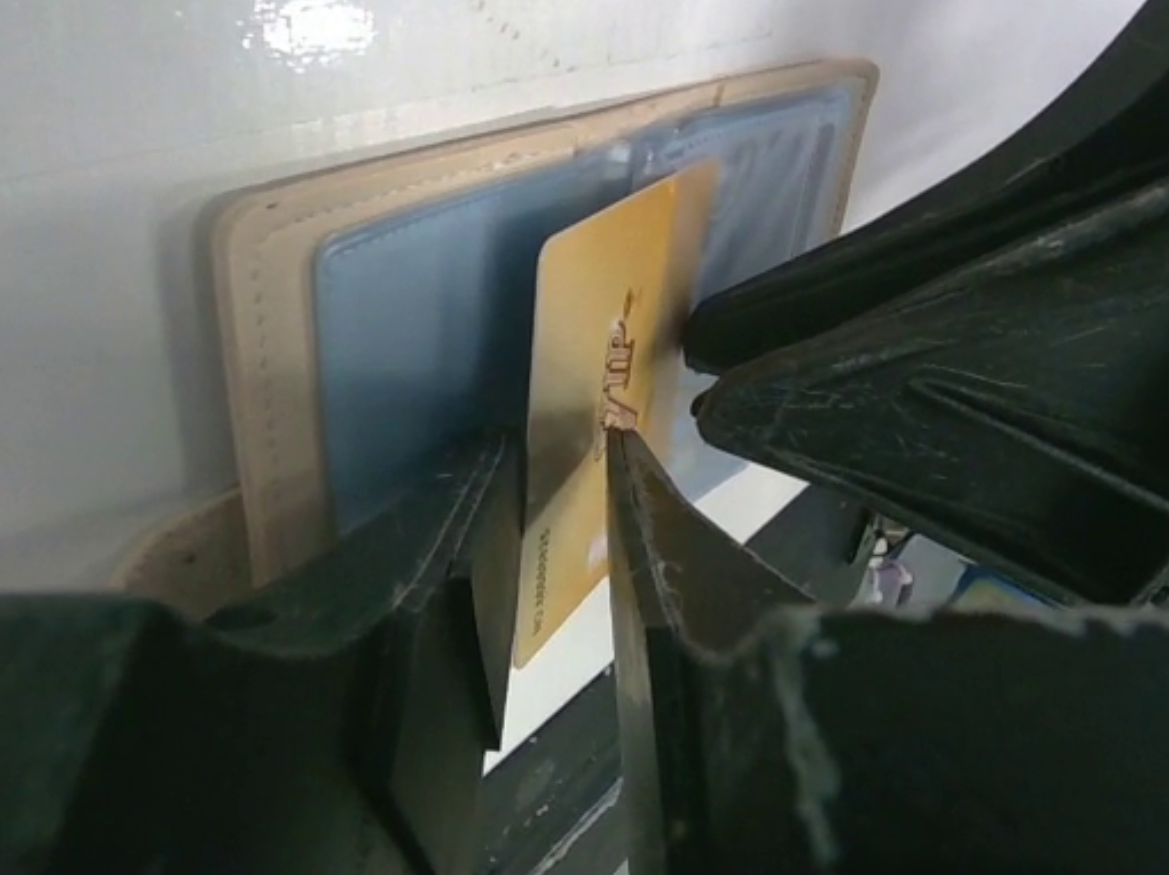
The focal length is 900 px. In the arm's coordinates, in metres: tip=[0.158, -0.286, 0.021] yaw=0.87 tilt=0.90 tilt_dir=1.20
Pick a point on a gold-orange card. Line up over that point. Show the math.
Gold-orange card: at (615, 278)
Where the gripper would land: (564, 435)
Error right in the image ≈ 0.014 m
Error up in the image ≈ 0.024 m
Image right, in the arm's axes = (cos(yaw), sin(yaw)) = (cos(0.87), sin(0.87)) = (0.645, 0.764)
Image up, in the arm's axes = (-sin(yaw), cos(yaw)) = (-0.764, 0.645)
Move = error right × image right + error up × image up = 0.014 × (0.645, 0.764) + 0.024 × (-0.764, 0.645) = (-0.009, 0.026) m
New position = tip + move = (0.158, -0.286) + (-0.009, 0.026) = (0.149, -0.260) m
Length of the move = √((-0.009)² + 0.026²) = 0.028 m
Lined up to begin with (within 0.02 m)? 0.028 ≥ 0.02, so no
